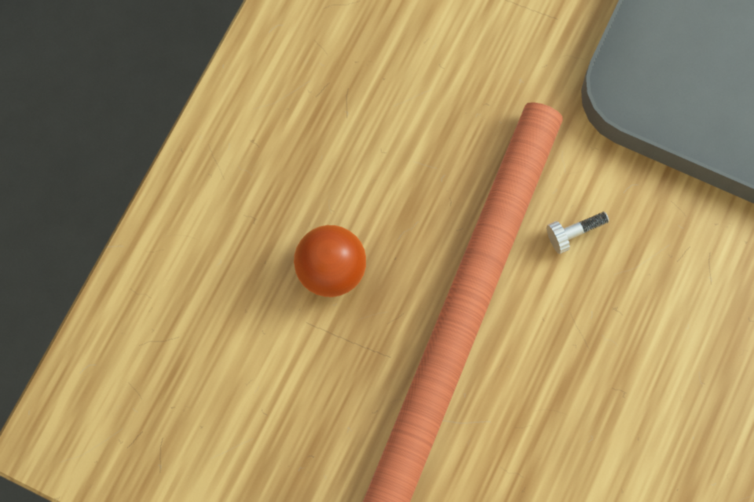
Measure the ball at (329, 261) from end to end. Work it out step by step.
Real span ≈ 4.2 cm
Edge pixels: (329, 225), (329, 296)
Apparent span = 296 − 225 = 71 px
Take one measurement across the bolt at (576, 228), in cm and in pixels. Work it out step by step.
Real span ≈ 3.8 cm
Edge pixels: (550, 240), (607, 216)
Apparent span = √((607 − 550)² + (240 − 216)²) = 62 px
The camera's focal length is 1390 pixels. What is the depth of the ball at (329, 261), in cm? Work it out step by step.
Depth = focal length × real span ÷ apparent span = 1390 × 4.2 ÷ 71 = 82.2 cm
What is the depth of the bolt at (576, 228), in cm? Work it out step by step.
Depth = focal length × real span ÷ apparent span = 1390 × 3.8 ÷ 62 = 85.2 cm
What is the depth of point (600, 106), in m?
0.87
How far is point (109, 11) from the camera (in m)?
1.80
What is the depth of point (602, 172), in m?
0.86
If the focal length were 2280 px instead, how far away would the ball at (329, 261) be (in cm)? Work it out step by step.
Depth = focal length × real span ÷ apparent span = 2280 × 4.2 ÷ 71 = 134.9 cm
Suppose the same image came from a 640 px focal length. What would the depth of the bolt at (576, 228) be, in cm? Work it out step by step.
Depth = focal length × real span ÷ apparent span = 640 × 3.8 ÷ 62 = 39.2 cm
